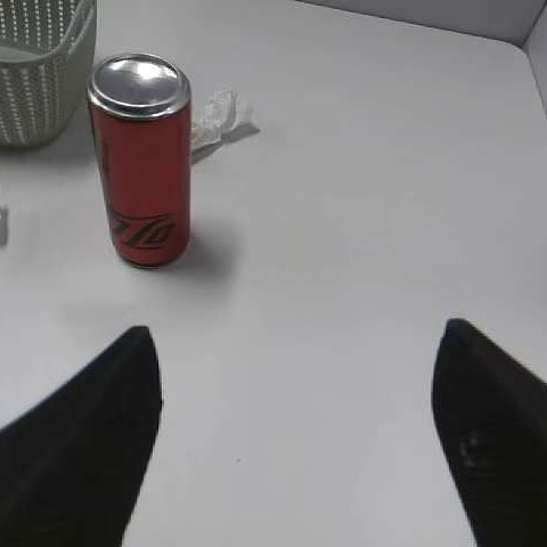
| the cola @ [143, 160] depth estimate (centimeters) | 31.3 |
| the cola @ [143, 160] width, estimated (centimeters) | 5.2 |
